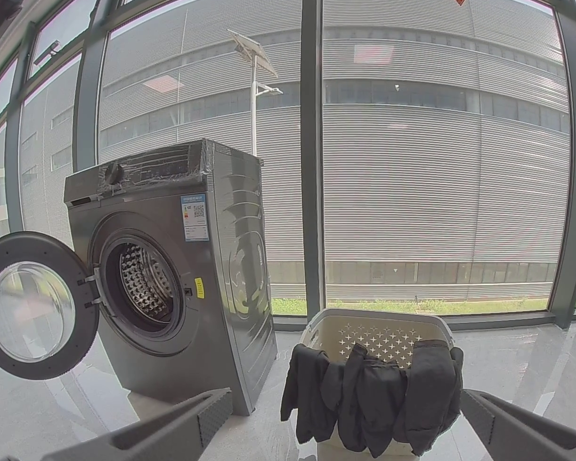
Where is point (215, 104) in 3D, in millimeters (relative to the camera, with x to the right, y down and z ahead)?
(-385, -650, 1223)

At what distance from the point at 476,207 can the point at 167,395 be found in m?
1.572

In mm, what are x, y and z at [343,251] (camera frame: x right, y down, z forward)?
(271, 98, 1179)

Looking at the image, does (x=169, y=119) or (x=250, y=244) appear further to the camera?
(x=169, y=119)

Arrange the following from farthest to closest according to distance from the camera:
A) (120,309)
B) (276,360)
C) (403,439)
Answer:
(276,360) → (120,309) → (403,439)

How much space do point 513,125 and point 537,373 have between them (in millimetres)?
1198

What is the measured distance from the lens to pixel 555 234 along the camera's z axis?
2.869 feet

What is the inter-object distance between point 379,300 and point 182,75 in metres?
1.651

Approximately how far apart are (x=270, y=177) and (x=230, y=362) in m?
0.830

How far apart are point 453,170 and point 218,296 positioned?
44.11 inches

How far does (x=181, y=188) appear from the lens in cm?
58.9

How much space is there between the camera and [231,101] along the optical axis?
1.200 metres

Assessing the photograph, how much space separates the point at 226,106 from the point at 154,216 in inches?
32.70

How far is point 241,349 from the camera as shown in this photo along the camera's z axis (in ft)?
2.263

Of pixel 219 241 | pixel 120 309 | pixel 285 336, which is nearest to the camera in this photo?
pixel 219 241

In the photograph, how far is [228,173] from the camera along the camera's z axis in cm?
67.7

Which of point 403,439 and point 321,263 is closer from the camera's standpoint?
point 403,439

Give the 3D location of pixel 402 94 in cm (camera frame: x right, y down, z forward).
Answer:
(49.1, -64.5, 98.6)

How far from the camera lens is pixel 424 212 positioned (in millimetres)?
1051

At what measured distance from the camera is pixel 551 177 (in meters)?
0.846

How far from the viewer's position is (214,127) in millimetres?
1235

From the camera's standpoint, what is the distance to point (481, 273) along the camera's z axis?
3.377 ft

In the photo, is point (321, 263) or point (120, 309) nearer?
point (120, 309)
